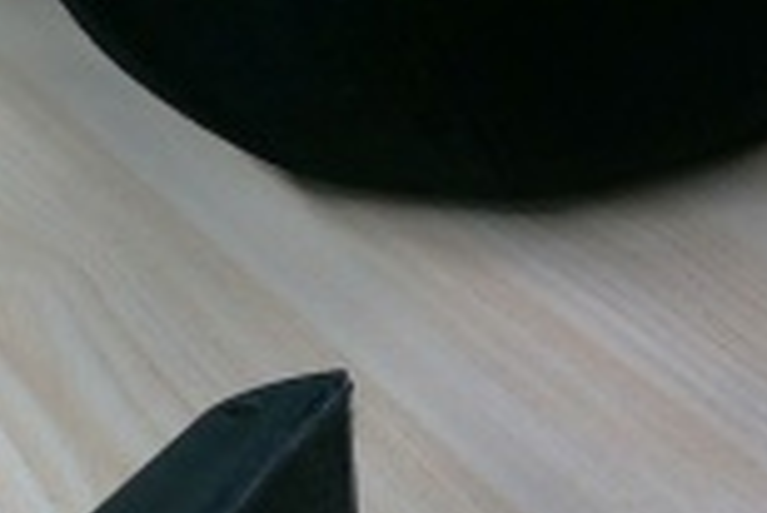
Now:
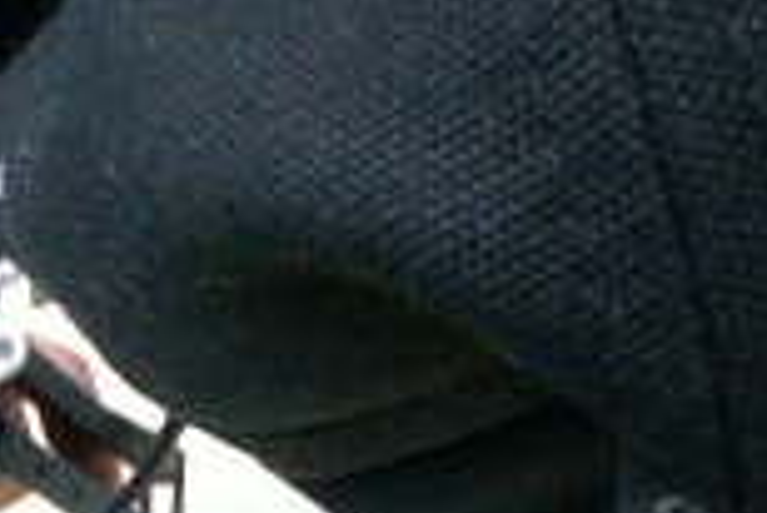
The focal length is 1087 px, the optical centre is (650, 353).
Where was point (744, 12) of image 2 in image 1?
moved
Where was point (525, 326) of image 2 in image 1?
moved
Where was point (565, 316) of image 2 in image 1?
moved
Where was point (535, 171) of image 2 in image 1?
moved
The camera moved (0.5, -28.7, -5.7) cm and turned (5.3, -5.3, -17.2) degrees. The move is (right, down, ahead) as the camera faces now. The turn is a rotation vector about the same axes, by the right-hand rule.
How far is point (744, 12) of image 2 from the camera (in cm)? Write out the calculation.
In image 1: it moved, so can't triangulate
Depth by eye ≈ 6.0 cm
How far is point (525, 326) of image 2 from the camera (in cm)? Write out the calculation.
In image 1: it moved, so can't triangulate
Depth by eye ≈ 6.9 cm
